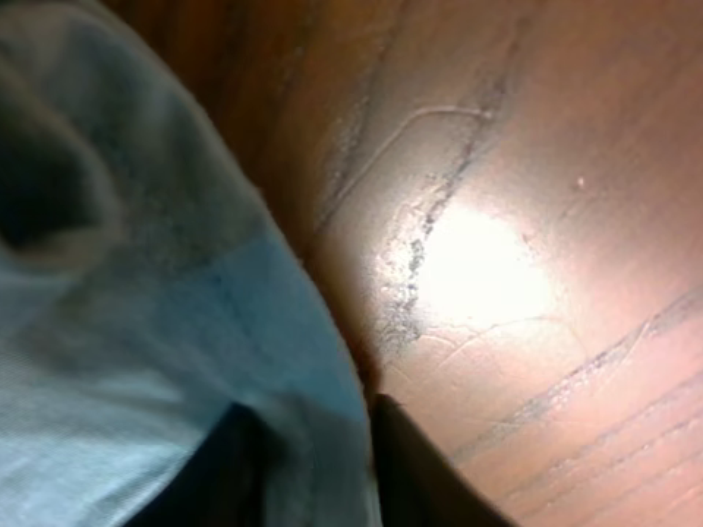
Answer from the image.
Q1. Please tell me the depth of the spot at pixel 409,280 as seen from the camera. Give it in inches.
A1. 3.3 in

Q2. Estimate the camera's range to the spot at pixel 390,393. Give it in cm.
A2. 9.8 cm

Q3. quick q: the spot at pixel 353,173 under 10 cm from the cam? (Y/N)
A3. Y

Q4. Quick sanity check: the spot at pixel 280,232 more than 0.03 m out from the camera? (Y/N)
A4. Y

